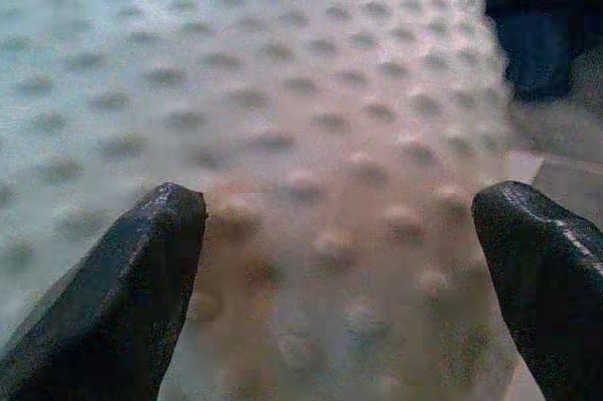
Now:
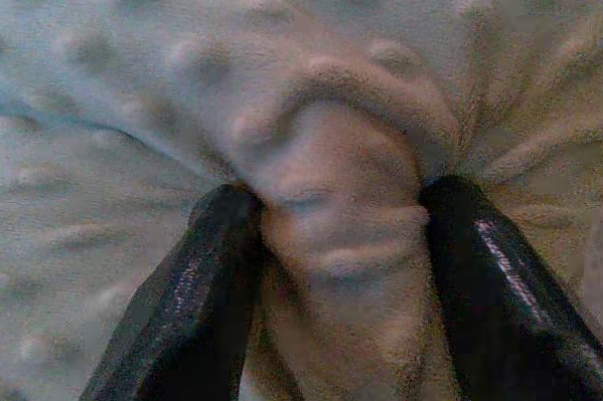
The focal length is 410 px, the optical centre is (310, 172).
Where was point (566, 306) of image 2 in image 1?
on the gripper
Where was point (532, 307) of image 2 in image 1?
on the gripper
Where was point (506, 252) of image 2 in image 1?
on the gripper
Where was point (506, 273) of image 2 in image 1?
on the gripper
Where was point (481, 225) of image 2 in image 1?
on the gripper
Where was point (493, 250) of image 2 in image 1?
on the gripper
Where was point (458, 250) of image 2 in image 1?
on the gripper
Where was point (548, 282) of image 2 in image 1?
on the gripper
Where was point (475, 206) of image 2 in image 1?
on the gripper
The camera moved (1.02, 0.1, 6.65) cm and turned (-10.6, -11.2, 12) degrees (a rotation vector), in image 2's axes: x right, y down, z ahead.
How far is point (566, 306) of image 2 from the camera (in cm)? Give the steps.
Match in image 1: it moves with the camera, so can't triangulate
Depth by eye: about 6.0 cm
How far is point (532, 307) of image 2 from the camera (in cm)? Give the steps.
Match in image 1: it moves with the camera, so can't triangulate
Depth by eye: about 6.0 cm
